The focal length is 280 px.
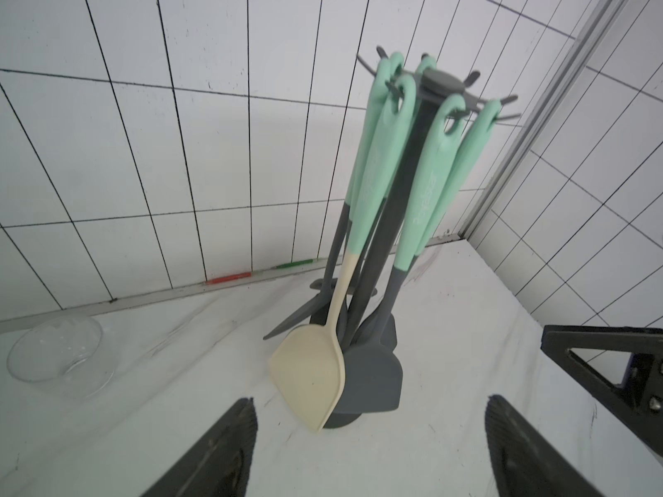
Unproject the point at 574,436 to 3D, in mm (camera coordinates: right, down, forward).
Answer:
(414, 302, 427)

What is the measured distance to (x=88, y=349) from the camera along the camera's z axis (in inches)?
15.50

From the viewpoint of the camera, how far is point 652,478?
0.399 m

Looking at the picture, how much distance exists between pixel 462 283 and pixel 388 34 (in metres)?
0.482

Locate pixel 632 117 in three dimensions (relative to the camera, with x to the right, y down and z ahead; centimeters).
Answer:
(50.9, -21.0, 41.3)

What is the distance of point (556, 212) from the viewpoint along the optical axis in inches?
21.29

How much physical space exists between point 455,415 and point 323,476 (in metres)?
0.219

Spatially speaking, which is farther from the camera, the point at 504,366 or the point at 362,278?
the point at 504,366

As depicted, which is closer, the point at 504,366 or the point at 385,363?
the point at 385,363

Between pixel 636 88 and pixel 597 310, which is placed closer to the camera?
pixel 636 88

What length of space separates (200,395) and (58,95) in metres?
0.346

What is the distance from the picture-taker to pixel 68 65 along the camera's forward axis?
0.986ft

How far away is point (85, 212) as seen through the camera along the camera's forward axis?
40.2 cm

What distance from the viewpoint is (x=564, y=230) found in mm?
532

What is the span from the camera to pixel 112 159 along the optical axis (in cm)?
36.9

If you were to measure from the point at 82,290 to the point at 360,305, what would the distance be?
44.2cm

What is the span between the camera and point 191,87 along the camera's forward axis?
1.124 ft
